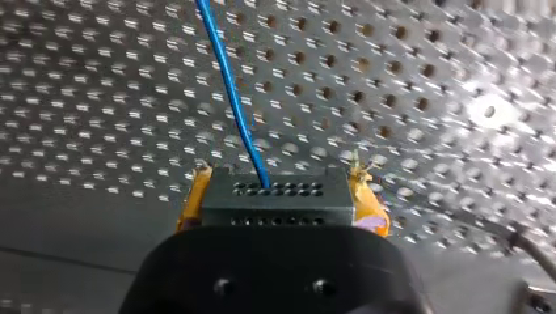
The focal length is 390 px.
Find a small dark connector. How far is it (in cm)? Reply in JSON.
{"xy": [276, 196], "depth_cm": 11.5}
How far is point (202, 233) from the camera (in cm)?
8.6
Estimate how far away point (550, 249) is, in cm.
26.1
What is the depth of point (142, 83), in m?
0.273
